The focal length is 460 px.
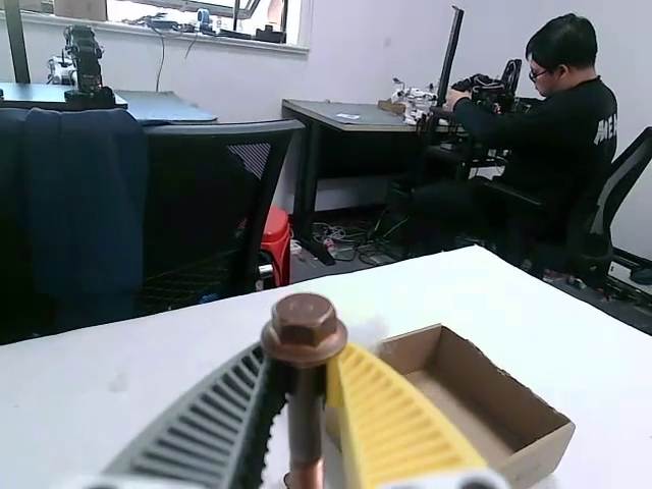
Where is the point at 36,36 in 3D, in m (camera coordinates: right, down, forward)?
(-0.917, -0.656, 1.440)

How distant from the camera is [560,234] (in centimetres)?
148.9

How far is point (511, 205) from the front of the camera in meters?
1.515

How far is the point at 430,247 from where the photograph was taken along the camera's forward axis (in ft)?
5.893

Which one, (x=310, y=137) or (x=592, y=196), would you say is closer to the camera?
(x=592, y=196)

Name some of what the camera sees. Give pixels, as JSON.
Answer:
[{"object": "copper bolt", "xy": [303, 391]}]

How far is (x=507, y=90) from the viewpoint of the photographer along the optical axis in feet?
5.504

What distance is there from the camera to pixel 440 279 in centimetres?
63.5

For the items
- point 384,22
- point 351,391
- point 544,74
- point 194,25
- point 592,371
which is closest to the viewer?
point 351,391

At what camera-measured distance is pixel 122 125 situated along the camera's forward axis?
47.3 cm

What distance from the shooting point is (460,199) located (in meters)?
1.651

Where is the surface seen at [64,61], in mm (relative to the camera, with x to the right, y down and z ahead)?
(-595, -414, 1041)

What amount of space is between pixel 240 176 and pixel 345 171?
1.388 metres

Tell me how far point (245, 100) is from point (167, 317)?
151.9cm

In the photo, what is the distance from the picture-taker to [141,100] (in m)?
1.628

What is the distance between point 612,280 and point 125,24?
2149 millimetres

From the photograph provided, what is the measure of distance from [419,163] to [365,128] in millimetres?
364

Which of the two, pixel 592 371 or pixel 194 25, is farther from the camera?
pixel 194 25
